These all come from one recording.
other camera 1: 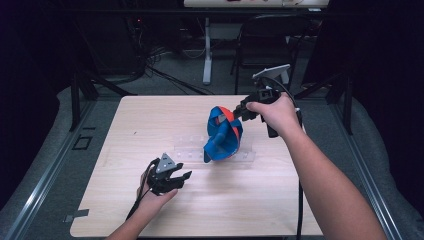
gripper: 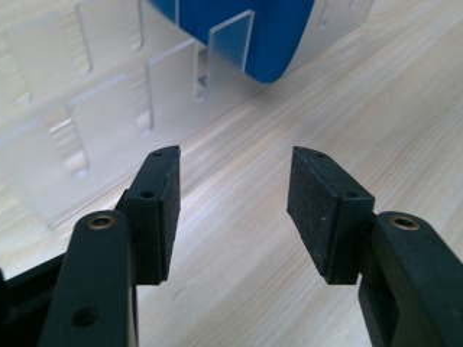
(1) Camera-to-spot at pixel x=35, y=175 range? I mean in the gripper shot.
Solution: 0.128 metres
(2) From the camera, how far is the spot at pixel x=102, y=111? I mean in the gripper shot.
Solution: 0.133 metres
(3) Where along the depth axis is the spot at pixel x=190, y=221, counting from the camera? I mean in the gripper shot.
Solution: 0.168 metres
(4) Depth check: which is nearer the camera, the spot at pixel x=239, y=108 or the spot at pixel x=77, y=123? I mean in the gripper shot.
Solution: the spot at pixel x=77, y=123
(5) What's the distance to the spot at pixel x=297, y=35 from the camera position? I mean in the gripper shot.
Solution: 0.165 metres
